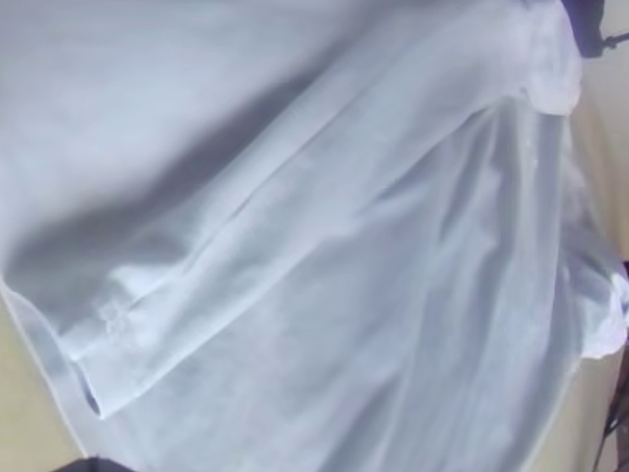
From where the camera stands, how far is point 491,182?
0.377 m

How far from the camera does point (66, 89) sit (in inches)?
6.72

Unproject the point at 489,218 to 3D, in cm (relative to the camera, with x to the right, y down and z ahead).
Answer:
(11.6, -1.4, 36.2)

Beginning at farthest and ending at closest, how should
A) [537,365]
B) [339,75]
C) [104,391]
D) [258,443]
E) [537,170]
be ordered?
[537,170], [537,365], [339,75], [258,443], [104,391]

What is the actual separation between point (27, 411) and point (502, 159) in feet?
1.188

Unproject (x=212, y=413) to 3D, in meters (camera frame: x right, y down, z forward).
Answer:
(-0.034, 0.062, 0.191)

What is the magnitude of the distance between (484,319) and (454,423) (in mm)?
67

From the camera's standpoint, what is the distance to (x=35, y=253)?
153 millimetres

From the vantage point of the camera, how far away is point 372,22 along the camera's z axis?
29.2cm

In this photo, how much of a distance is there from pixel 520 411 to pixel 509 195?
145mm

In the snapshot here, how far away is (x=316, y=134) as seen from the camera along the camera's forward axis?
0.780 feet

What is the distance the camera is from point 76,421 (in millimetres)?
154

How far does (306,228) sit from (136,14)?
104 mm

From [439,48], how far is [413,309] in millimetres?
159

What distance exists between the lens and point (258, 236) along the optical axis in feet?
0.686

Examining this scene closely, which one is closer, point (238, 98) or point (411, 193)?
point (238, 98)

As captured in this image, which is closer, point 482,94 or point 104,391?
point 104,391

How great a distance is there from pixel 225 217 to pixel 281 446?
91 mm

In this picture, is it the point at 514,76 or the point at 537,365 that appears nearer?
the point at 537,365

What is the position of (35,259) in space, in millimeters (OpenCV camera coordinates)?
(-81, 6, 152)

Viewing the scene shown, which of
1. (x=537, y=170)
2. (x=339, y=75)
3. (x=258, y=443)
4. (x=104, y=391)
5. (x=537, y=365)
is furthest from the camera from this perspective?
(x=537, y=170)

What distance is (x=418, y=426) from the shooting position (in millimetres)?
285

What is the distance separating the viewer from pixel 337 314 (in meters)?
0.248
